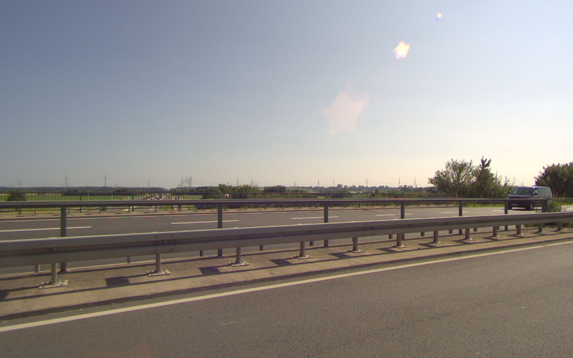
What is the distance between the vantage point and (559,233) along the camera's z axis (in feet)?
34.2

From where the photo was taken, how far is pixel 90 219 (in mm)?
14977

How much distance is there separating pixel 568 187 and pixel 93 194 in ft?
203

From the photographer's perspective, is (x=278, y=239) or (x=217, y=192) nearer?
(x=278, y=239)

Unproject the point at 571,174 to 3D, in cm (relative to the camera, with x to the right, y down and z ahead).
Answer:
(4140, -70, 4931)

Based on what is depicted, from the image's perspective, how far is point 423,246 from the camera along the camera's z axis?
774 centimetres

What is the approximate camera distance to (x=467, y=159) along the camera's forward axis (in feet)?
131

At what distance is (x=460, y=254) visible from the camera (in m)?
7.38

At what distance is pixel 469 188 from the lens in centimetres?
3833

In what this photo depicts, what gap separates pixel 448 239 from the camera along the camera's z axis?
8747 millimetres

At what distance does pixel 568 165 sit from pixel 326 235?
57.4 metres

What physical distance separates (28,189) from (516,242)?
802 inches

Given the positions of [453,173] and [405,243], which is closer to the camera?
[405,243]

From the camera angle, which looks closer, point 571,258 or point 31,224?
point 571,258

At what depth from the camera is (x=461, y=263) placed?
6.57 metres

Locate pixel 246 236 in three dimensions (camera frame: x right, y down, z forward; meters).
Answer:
(-0.66, 0.93, 5.77)

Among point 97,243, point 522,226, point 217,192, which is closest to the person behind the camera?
point 97,243

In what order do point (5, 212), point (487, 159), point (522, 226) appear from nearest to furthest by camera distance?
point (522, 226) → point (5, 212) → point (487, 159)

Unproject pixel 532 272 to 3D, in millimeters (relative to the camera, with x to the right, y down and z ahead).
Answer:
(4267, 1560, 5884)

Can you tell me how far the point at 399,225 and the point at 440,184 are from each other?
116 ft

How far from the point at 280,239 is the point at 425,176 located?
39.1 metres

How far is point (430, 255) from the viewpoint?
7.14m

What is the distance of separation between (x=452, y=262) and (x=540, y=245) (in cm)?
370
